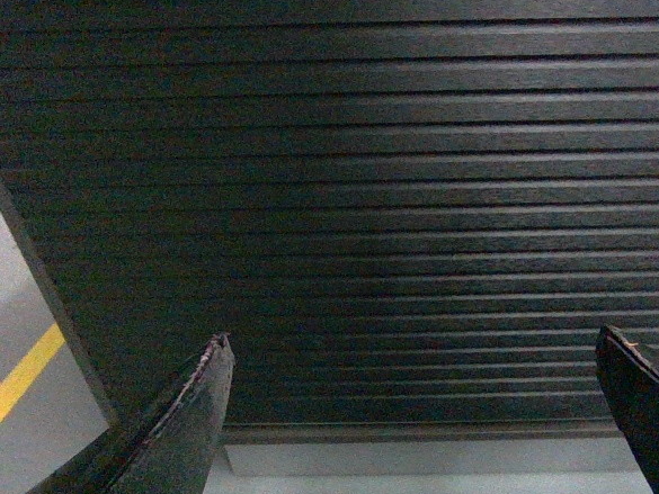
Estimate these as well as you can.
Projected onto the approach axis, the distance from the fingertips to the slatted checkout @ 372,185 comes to 26 cm.
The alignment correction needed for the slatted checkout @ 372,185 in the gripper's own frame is 1 cm left and 8 cm down.
